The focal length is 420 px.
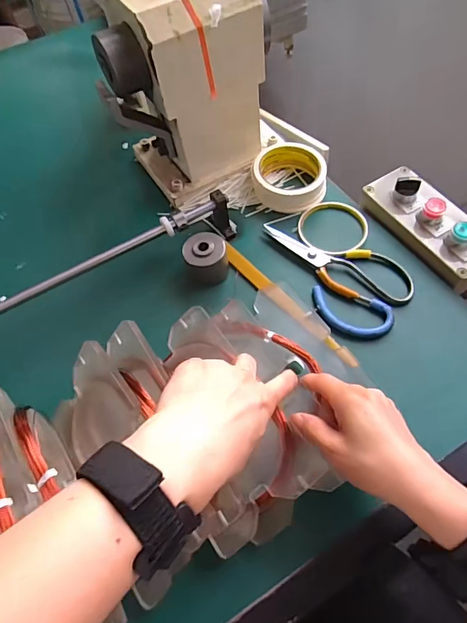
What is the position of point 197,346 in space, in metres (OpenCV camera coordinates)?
(-0.034, 0.035, 0.412)

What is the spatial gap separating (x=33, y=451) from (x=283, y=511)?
0.194 m

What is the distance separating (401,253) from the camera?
0.488 metres

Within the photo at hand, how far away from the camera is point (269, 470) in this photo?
33.8 cm

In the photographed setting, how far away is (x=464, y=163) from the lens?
1125mm

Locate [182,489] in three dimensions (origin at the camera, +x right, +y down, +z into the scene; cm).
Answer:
(-2.5, 8.8, 20.8)

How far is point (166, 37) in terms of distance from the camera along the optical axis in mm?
421

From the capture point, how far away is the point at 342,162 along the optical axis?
1538 millimetres

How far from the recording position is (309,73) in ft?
4.750

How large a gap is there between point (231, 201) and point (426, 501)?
0.422 meters

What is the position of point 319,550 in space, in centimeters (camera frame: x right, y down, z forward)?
(7.6, 20.9, 35.7)

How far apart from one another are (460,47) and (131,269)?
1036 mm

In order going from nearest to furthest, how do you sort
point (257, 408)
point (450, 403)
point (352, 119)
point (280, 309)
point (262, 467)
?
point (257, 408) < point (262, 467) < point (450, 403) < point (280, 309) < point (352, 119)

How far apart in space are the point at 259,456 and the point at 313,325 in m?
0.162

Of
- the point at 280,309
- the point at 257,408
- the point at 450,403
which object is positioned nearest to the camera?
the point at 257,408

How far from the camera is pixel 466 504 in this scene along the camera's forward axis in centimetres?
26.3

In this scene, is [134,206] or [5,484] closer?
[5,484]

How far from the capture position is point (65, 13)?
121.9cm

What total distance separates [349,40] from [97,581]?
4.979 ft

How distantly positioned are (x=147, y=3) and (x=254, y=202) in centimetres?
23.3

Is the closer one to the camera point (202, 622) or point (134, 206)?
point (202, 622)

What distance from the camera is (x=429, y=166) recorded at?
4.124ft
